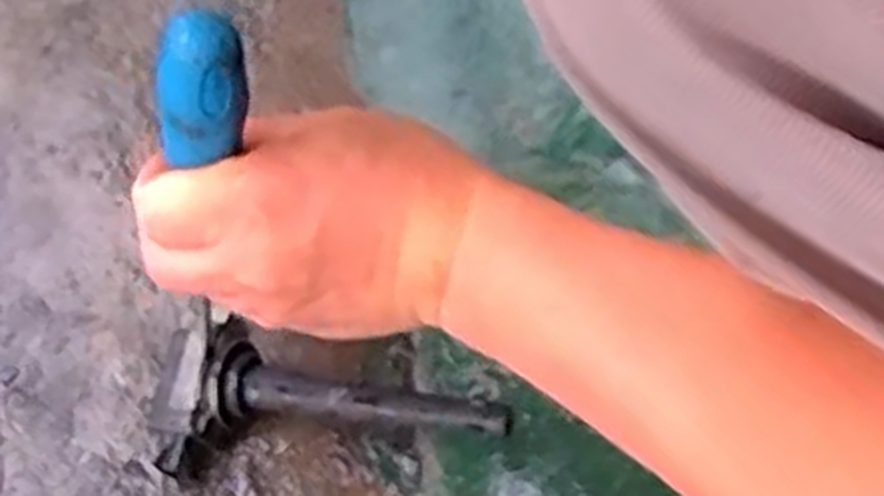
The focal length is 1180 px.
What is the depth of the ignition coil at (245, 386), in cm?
51.5
